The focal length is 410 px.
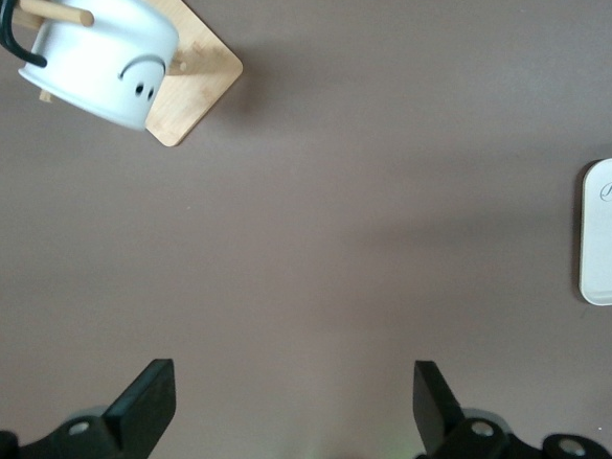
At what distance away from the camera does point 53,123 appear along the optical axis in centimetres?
60.0

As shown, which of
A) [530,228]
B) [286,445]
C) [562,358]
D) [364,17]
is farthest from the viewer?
[286,445]

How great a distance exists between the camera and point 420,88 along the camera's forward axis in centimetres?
55.1

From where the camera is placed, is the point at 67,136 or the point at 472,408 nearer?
the point at 67,136

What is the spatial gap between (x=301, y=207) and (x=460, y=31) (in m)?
0.322

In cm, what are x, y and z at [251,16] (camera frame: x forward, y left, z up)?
(54.6, 7.3, 28.8)

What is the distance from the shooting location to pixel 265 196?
60.1cm

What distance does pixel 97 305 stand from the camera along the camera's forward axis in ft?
2.169

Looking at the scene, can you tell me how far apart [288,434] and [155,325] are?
11.41 inches

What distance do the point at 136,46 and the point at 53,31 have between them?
2.07 inches

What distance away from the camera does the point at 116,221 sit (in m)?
0.627

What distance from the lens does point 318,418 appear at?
679 millimetres

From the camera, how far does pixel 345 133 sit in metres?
0.572

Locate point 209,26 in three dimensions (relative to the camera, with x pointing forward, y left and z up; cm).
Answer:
(55.3, 13.1, 27.6)

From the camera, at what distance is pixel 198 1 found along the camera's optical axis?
54.7 cm

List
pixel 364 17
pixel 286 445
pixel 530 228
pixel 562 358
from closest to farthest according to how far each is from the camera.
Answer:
pixel 364 17
pixel 530 228
pixel 562 358
pixel 286 445

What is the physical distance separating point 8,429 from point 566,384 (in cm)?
95.0

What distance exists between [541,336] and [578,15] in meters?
0.461

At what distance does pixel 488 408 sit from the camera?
653mm

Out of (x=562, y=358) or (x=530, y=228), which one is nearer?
(x=530, y=228)

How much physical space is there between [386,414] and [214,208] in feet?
1.436

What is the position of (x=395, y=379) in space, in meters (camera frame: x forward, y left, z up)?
(0.652, -0.146, -0.243)

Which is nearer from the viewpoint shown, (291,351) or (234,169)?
(234,169)
